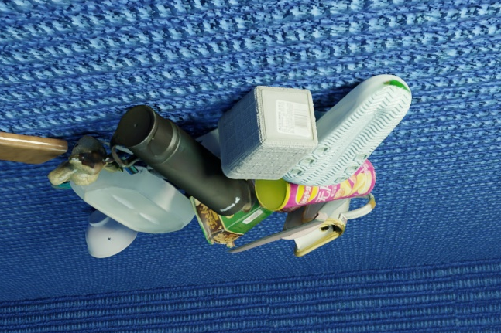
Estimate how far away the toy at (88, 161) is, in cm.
103.6
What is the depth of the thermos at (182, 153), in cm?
97.4
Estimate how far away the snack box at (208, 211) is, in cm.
133.2
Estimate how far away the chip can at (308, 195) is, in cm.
113.2
